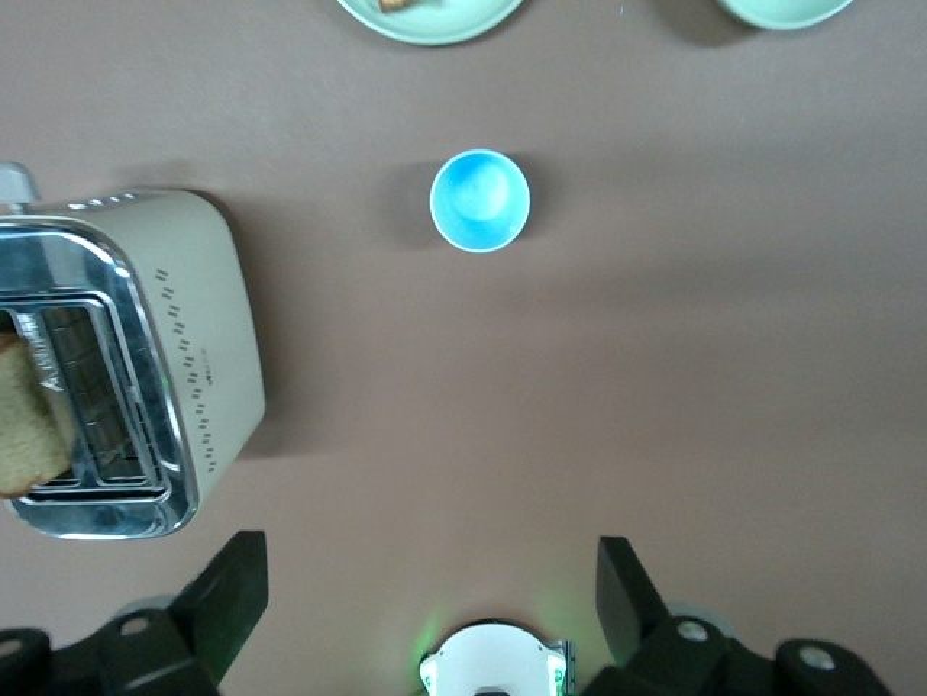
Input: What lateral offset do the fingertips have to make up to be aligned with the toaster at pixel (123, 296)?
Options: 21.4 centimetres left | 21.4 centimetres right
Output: 21.4 centimetres left
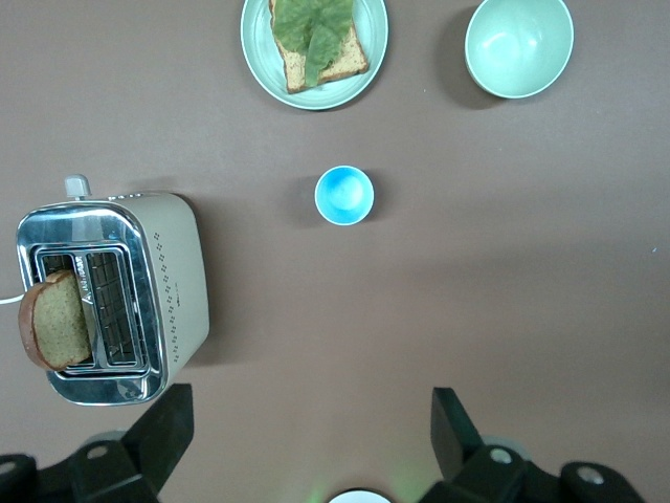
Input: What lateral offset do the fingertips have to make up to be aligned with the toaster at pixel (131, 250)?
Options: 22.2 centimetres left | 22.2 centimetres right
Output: 22.2 centimetres left
